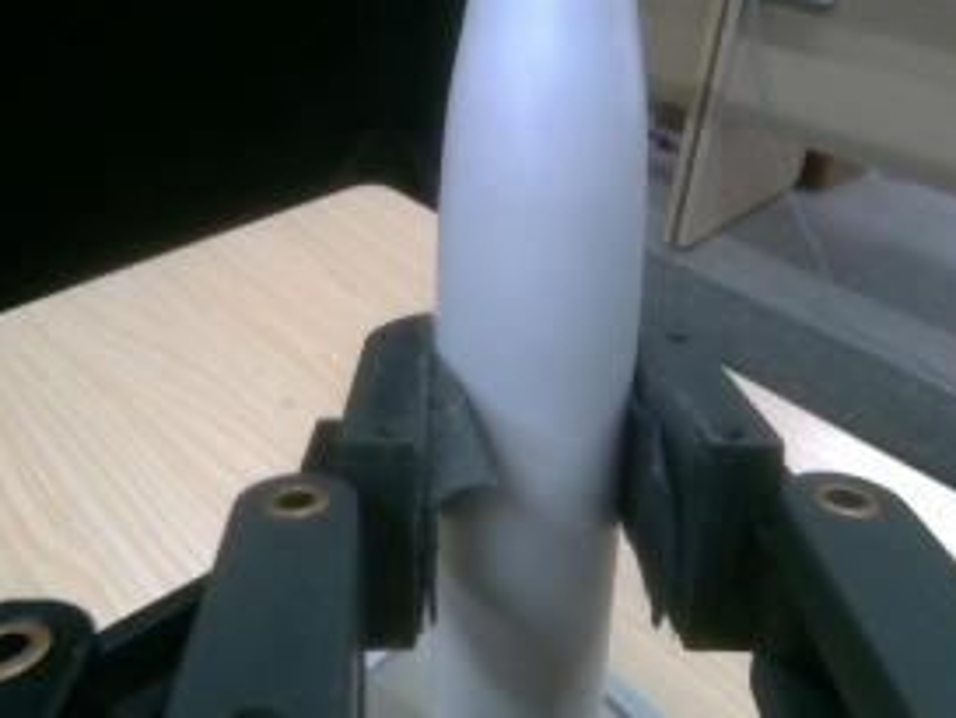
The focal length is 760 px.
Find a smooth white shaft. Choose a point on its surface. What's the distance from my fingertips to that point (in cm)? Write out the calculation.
Where the fingertips would meet: at (514, 369), depth ≈ 11.2 cm
Smooth white shaft: at (544, 124), depth ≈ 8.3 cm
Ahead = object depth − fingertip depth = 8.3 − 11.2 = -2.9 cm
Right of the fingertips ≈ 0.1 cm
Down from the fingertips ≈ -2.8 cm
Total distance = √(ahead² + right² + down²) = √((-2.9)² + 0.1² + (-2.8)²) = 4.0 cm
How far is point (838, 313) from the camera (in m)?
1.38
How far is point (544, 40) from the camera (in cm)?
8.1
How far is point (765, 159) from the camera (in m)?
1.63
